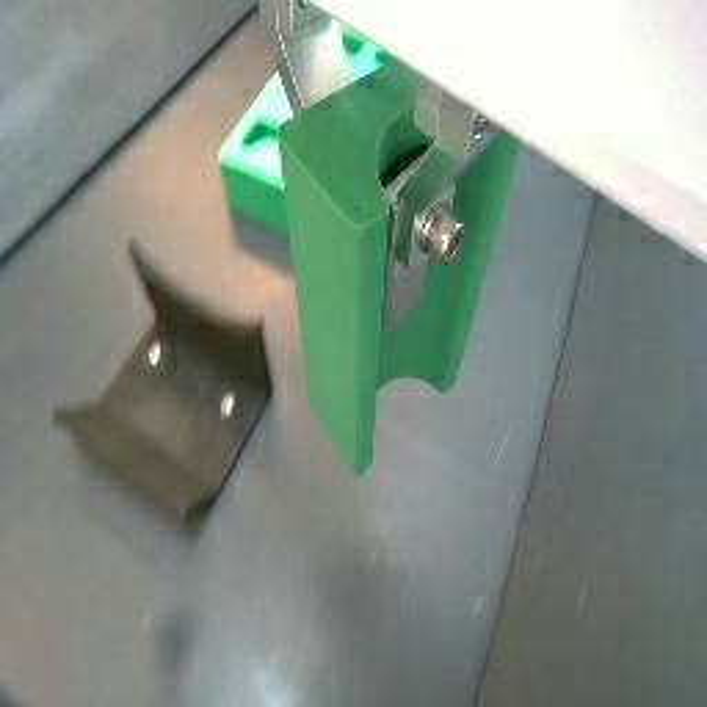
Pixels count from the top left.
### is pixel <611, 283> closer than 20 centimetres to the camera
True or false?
false

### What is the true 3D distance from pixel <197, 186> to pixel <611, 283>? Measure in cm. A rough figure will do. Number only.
42

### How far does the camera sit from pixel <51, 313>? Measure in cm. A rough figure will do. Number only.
39

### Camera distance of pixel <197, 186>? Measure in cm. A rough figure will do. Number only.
46

